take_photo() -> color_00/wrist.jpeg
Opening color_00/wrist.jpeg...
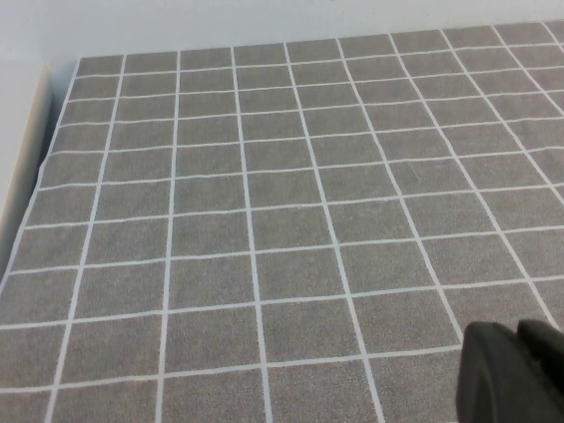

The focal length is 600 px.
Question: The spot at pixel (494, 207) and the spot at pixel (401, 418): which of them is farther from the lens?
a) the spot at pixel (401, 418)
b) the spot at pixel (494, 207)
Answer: b)

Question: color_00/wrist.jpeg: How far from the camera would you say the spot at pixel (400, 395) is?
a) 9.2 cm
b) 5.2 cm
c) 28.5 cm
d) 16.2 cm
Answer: c)

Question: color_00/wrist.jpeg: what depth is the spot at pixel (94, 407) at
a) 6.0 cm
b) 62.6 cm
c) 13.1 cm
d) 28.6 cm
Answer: d)

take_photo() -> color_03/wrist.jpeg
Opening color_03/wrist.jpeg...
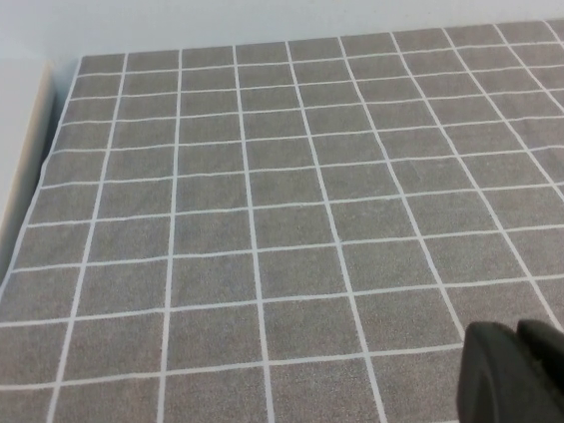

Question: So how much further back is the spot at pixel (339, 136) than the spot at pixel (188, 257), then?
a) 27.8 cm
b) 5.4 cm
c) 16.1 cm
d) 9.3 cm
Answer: d)

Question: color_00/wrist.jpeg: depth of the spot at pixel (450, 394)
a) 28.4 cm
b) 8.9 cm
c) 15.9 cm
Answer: a)

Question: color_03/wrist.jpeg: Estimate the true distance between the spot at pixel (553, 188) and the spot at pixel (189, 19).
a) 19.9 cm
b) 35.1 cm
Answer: b)

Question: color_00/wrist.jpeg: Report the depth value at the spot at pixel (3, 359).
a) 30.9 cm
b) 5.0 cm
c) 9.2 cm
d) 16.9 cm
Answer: a)

